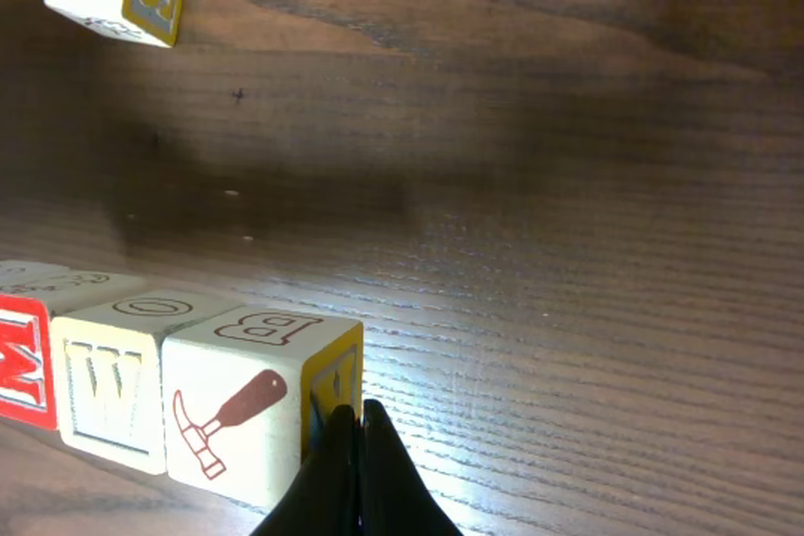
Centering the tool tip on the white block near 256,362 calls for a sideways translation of 1.5 cm to the left.
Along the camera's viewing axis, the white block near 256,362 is 8.5 cm out.
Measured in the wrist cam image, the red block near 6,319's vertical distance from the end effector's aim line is 1.4 cm up.
